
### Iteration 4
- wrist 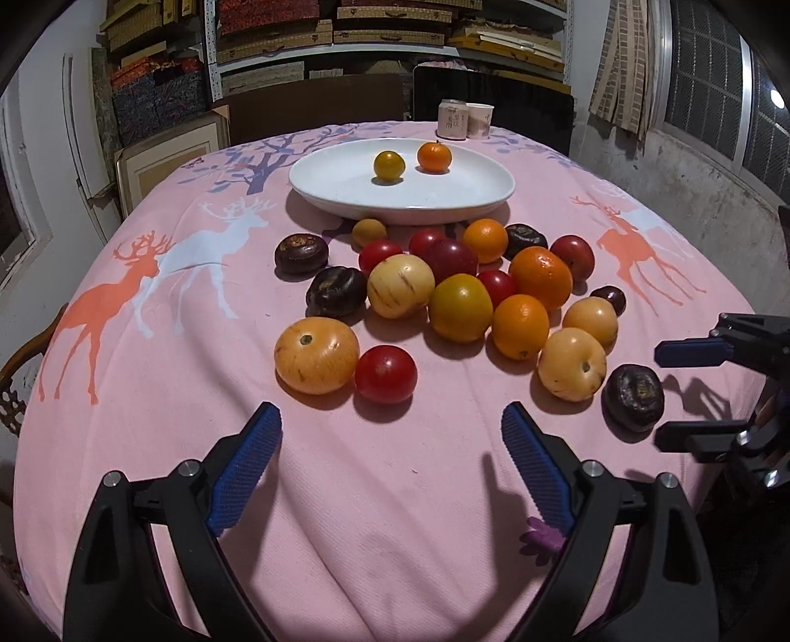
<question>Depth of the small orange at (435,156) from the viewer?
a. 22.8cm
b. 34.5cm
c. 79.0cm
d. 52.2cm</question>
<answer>b. 34.5cm</answer>
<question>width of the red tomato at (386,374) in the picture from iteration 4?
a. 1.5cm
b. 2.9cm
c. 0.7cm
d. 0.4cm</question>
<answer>b. 2.9cm</answer>

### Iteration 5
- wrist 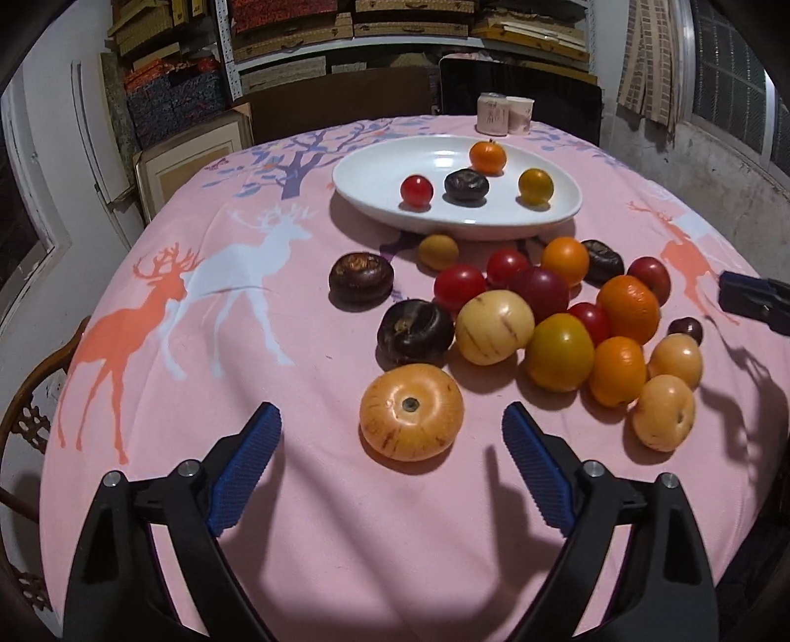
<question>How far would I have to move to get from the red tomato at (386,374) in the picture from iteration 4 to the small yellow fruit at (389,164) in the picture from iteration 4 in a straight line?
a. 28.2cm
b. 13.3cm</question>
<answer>a. 28.2cm</answer>
